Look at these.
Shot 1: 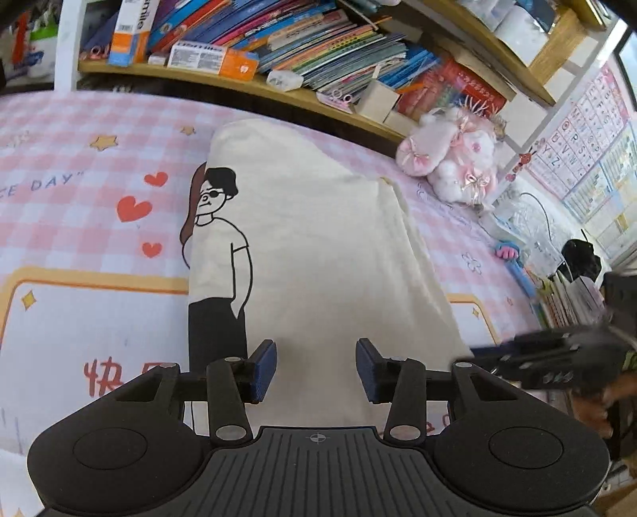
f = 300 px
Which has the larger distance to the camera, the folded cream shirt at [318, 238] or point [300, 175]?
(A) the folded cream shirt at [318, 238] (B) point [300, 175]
B
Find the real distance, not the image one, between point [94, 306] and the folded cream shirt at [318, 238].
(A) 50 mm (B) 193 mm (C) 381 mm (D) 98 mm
B
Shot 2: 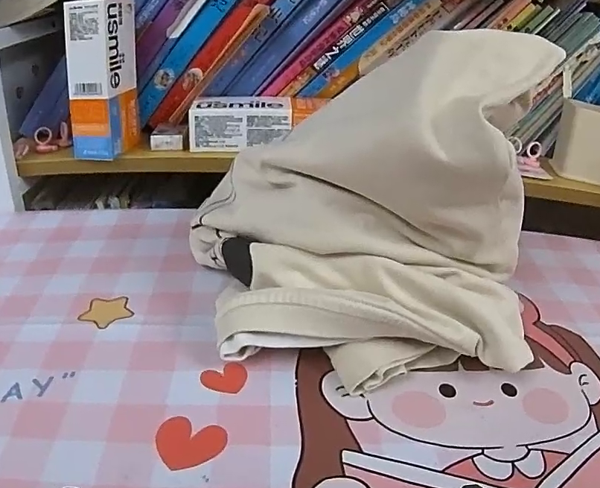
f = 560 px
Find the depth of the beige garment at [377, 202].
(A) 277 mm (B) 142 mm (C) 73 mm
A
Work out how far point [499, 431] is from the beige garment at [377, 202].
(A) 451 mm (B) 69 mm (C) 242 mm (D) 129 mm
D
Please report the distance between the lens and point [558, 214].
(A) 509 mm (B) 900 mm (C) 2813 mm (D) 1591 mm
A
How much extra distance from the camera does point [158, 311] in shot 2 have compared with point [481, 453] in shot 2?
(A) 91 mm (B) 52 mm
A
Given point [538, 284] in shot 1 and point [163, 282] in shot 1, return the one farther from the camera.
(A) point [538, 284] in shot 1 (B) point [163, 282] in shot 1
A
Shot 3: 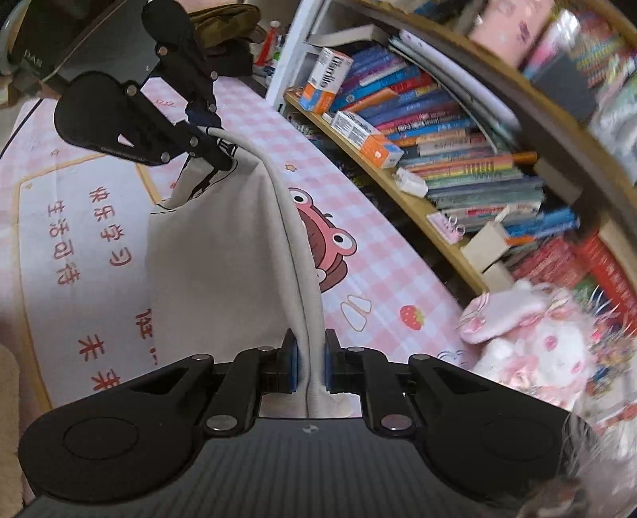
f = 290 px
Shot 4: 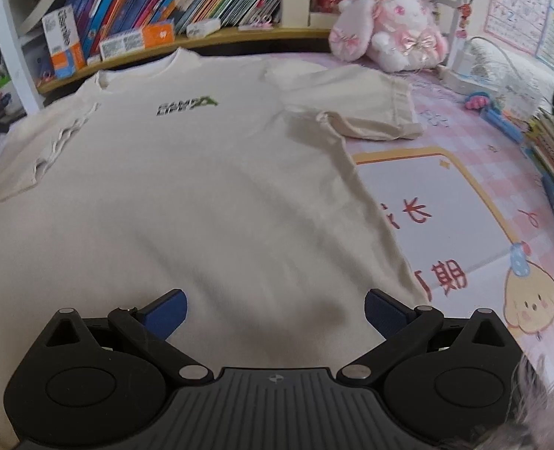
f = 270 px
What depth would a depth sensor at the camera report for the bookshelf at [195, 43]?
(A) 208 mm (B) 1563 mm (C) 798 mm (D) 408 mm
D
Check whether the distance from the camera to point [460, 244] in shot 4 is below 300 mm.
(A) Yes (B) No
A
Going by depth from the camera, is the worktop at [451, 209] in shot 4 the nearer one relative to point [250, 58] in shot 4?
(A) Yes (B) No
A
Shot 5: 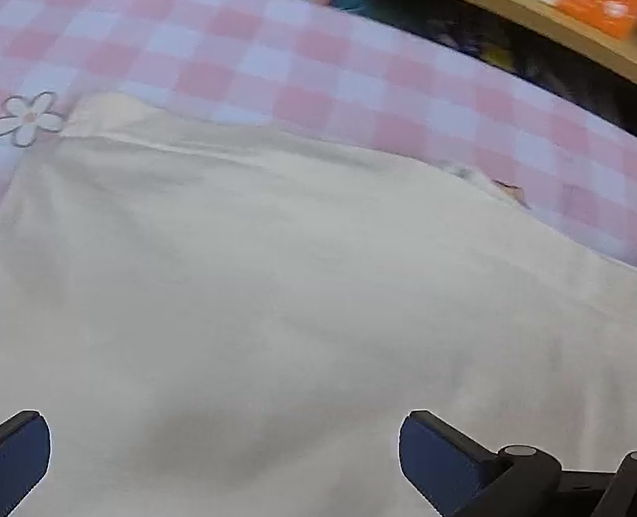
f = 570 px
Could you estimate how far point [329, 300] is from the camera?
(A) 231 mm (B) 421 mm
A
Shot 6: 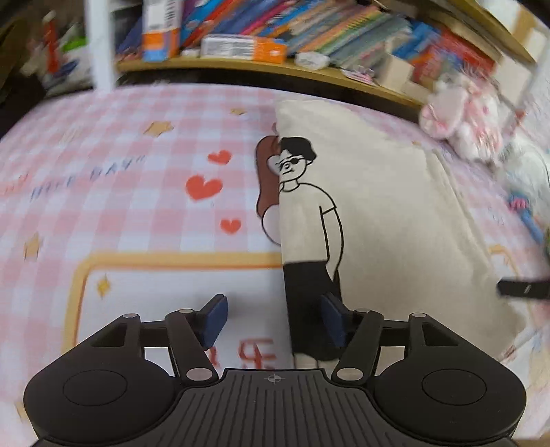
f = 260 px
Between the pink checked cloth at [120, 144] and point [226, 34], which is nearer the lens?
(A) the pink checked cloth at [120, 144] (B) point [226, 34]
A
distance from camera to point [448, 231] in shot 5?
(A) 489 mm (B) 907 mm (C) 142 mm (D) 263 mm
D
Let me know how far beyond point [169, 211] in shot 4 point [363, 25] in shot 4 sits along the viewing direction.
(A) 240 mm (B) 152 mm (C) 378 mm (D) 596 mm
B
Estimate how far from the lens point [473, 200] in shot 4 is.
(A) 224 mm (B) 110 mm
A
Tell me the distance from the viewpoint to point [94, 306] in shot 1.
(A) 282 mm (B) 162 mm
B
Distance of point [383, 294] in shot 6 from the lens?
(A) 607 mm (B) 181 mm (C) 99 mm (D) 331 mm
B
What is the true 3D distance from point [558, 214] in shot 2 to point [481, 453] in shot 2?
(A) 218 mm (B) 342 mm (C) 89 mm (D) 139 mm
B
